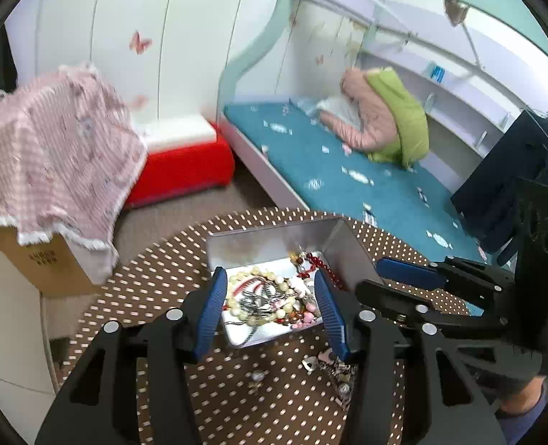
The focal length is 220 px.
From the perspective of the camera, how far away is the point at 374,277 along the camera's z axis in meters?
0.189

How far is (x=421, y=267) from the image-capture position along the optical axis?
0.138m

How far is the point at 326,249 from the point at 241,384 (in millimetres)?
178

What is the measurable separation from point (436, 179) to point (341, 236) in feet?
5.120

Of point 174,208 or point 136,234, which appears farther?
point 174,208

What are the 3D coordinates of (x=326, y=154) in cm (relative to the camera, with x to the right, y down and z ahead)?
(26.7, -34.3, 105.9)

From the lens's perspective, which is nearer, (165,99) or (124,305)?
(124,305)

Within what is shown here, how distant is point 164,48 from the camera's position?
2.547 feet

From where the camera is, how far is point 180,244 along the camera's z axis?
0.785ft

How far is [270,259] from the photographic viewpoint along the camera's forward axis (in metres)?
0.242

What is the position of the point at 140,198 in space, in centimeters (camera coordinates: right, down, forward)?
(-69.8, -12.3, 100.7)

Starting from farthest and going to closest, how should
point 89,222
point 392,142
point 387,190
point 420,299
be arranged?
point 392,142
point 387,190
point 89,222
point 420,299

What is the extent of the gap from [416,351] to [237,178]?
4.791 feet

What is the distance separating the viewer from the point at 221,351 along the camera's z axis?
174 millimetres

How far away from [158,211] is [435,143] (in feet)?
6.143

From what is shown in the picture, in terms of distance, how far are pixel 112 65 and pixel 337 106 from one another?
52.72 inches

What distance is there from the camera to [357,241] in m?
0.211

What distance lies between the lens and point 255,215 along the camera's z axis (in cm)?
29.5

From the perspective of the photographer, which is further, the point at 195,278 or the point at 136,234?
the point at 136,234

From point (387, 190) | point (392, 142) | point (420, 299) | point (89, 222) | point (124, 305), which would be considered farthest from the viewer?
point (392, 142)

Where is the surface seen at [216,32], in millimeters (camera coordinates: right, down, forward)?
(-313, -1049, 848)

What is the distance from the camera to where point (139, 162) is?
2.847 feet

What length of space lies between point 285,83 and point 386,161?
2.850ft
